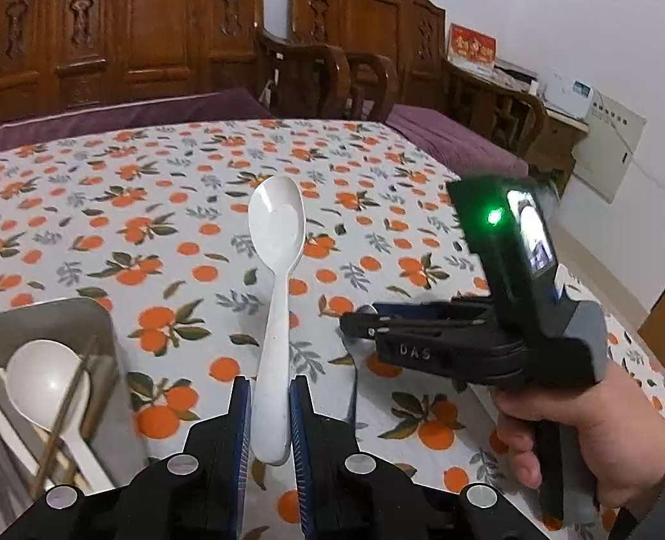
1. From where the camera sits, does the point at (350, 179) lie nearer than the point at (273, 25)? Yes or no?
Yes.
2. which of the point at (174, 51) and the point at (297, 410) does the camera see from farther away
The point at (174, 51).
3. From the camera, how far is the point at (58, 416)?
0.175 metres.
4. In this picture, how far from the camera is the point at (524, 491)?
0.223 metres.
5. depth from camera for the point at (475, 447)
0.247 metres.
